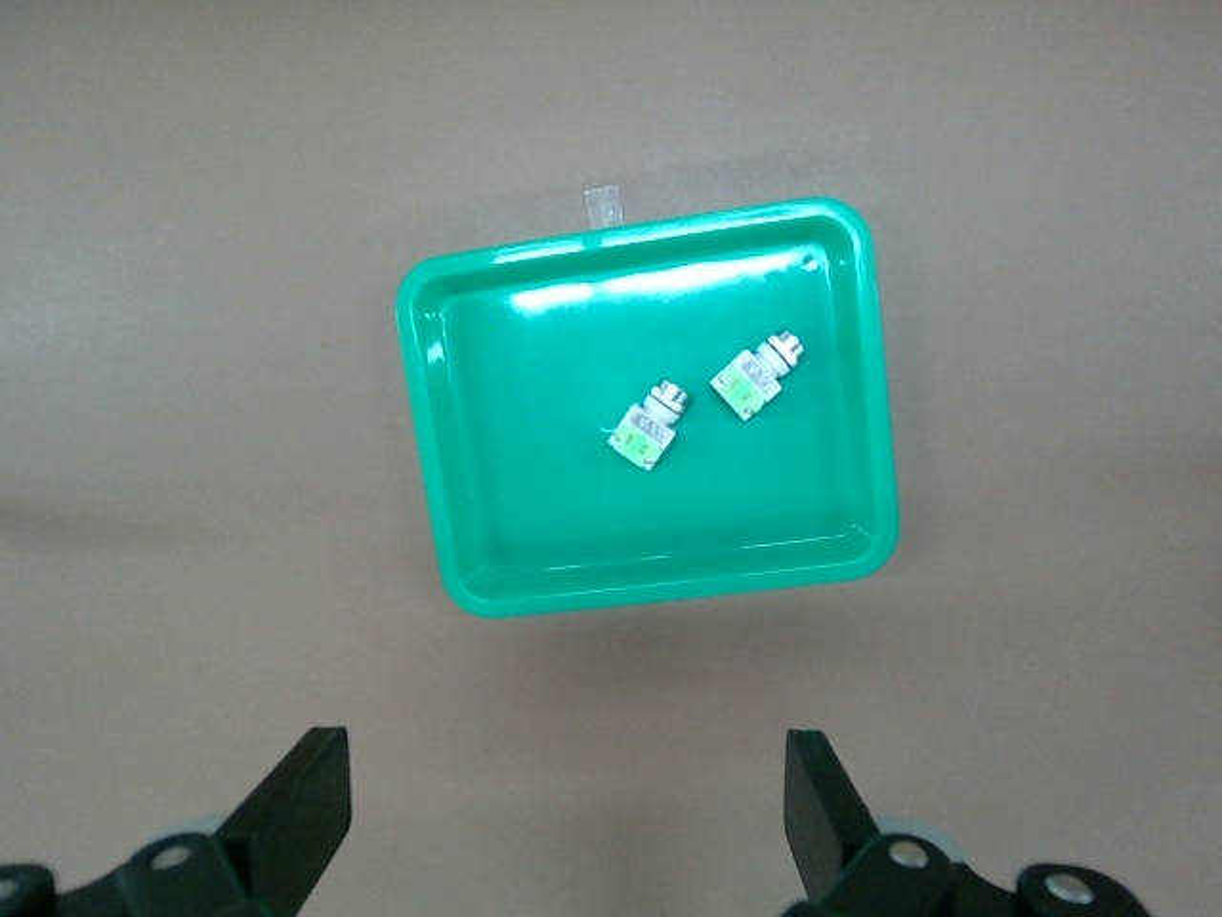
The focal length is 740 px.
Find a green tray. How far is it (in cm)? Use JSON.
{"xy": [575, 344], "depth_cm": 54.2}
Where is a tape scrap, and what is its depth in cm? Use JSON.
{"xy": [606, 199], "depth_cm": 52.3}
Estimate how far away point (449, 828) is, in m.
0.630
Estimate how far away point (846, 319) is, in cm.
51.2
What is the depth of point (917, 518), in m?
0.547
